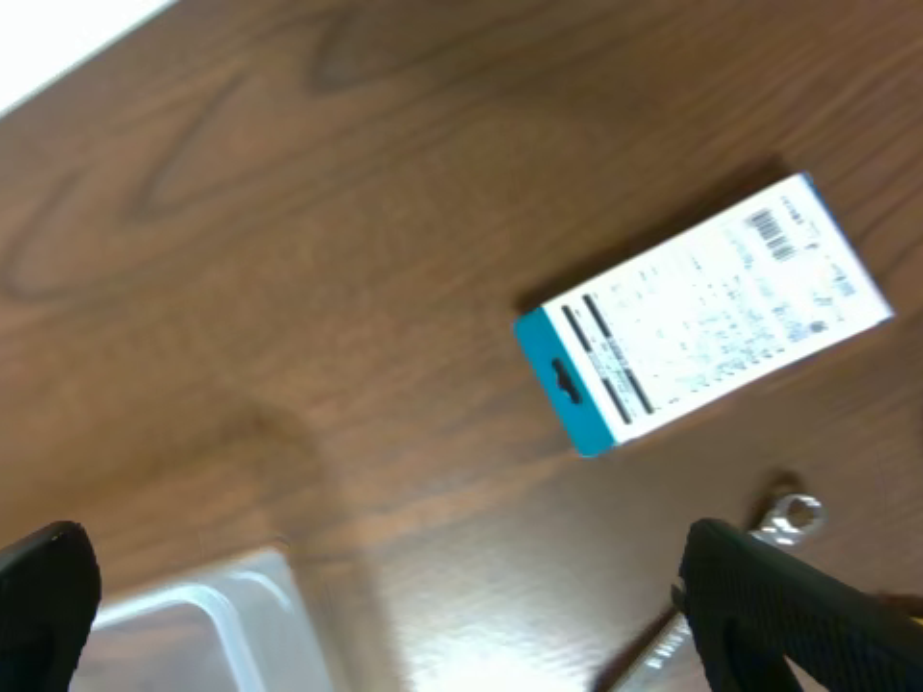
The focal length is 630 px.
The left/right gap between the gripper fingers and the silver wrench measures 201 millimeters to the right.
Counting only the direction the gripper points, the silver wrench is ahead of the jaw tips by 166 millimeters.
